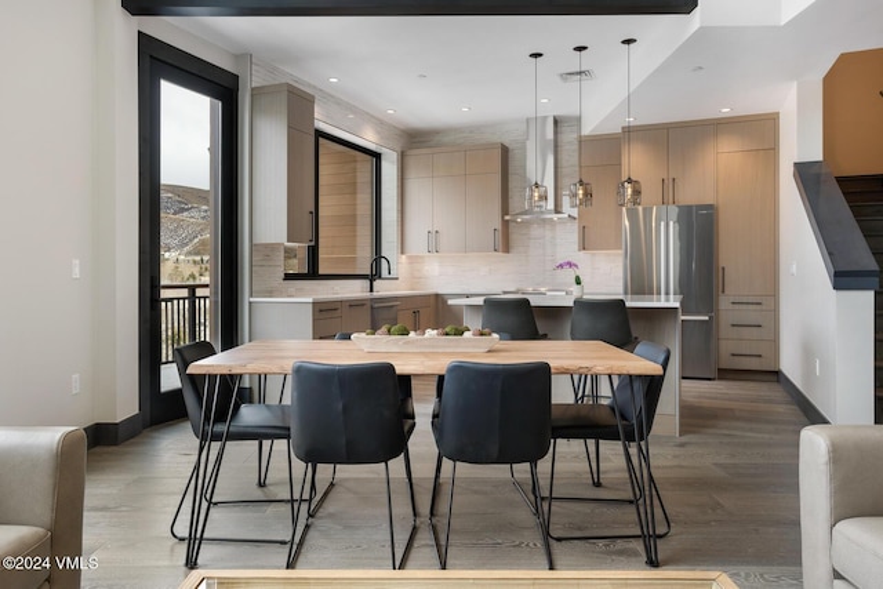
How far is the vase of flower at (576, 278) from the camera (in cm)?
477.7
